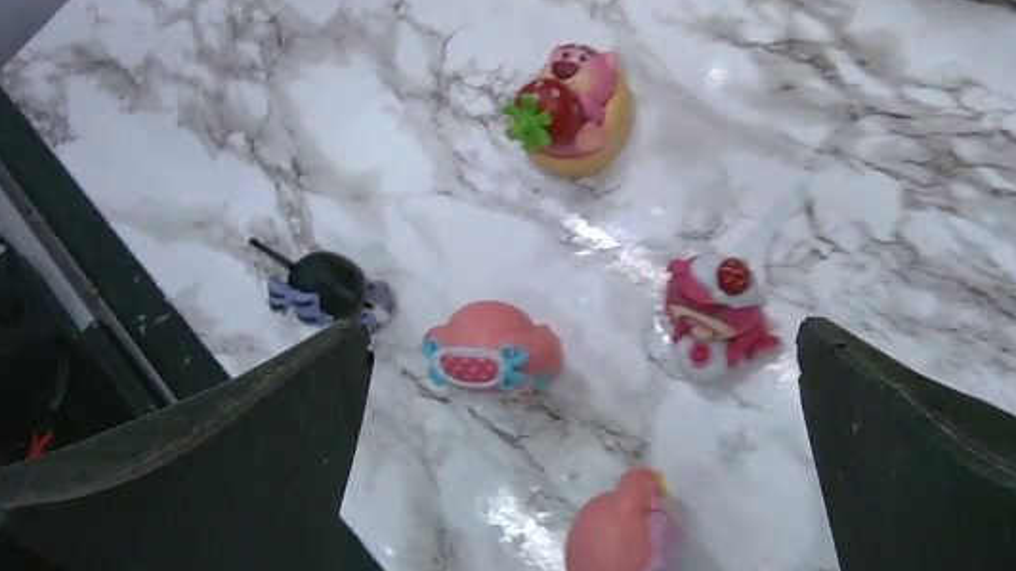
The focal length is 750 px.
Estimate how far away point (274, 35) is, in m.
0.467
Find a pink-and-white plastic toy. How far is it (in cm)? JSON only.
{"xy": [713, 295], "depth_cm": 27.1}
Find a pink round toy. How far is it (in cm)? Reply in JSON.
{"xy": [487, 350], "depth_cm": 29.1}
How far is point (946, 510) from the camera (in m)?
0.084
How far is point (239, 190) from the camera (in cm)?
43.0
